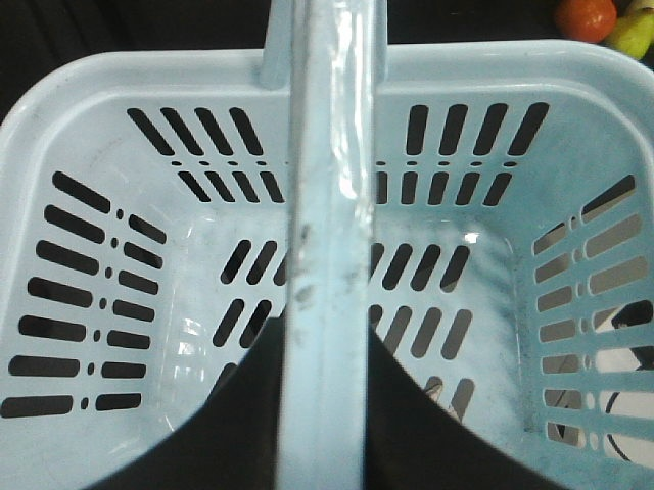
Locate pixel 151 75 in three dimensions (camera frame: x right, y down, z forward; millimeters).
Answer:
(-72, -66, 226)

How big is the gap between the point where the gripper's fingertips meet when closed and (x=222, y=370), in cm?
22.0

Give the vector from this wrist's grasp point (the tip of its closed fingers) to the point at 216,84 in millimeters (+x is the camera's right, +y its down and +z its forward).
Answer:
(-43, -92, 103)

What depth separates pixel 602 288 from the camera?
231 mm

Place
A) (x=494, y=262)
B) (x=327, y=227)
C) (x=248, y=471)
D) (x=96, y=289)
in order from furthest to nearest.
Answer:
(x=494, y=262)
(x=96, y=289)
(x=327, y=227)
(x=248, y=471)

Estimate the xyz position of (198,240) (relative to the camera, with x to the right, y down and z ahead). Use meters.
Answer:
(-0.079, 0.011, 0.347)

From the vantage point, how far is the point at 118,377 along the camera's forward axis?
0.29 m

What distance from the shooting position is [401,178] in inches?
11.49

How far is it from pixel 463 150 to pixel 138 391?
0.23 metres

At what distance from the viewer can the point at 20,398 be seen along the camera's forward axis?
229mm

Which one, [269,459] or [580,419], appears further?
[580,419]

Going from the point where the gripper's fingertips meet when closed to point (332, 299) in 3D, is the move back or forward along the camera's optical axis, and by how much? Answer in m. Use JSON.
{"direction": "back", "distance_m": 0.038}

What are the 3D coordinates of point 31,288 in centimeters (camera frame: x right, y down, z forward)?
(-13.1, 3.0, 23.8)

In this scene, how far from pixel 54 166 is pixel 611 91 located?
0.24 metres

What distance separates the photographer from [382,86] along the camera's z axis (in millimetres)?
217

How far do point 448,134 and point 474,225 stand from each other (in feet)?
0.33

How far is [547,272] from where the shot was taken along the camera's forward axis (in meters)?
0.28

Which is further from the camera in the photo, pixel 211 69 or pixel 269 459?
pixel 211 69

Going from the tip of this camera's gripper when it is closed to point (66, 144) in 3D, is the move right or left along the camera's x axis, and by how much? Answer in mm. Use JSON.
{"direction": "left", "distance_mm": 114}

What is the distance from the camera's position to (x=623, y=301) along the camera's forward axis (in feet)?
0.68

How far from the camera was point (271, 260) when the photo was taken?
341mm

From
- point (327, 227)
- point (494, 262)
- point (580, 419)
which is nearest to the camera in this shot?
point (327, 227)

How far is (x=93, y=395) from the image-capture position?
0.27m

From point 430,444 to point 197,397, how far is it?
0.28 meters

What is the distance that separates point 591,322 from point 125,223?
0.25 metres

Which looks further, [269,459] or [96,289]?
[96,289]
